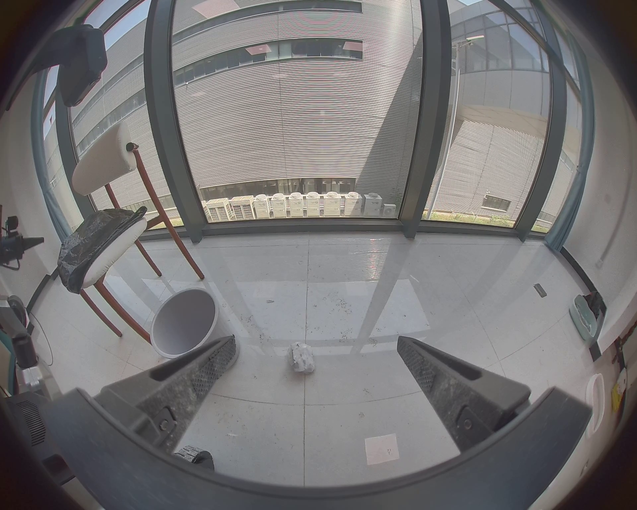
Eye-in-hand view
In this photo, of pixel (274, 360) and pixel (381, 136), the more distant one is pixel (381, 136).
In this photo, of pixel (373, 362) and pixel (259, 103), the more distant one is pixel (259, 103).
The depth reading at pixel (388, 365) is 48.8cm.
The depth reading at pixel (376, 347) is 53.8cm.
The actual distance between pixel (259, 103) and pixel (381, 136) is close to 67.5cm.
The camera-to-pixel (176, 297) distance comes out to 46.0cm.
